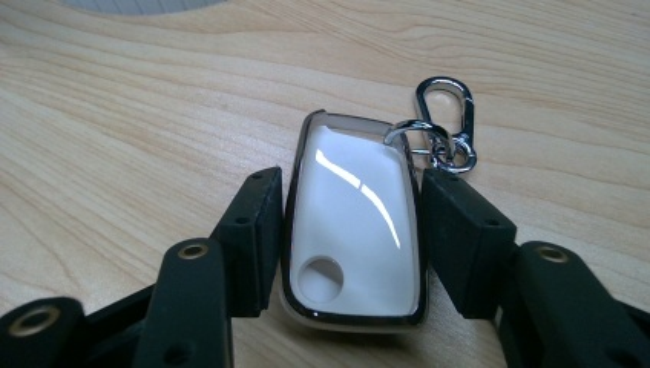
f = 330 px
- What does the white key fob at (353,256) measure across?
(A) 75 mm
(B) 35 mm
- B
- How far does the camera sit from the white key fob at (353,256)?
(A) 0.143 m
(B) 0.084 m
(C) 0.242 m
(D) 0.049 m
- B
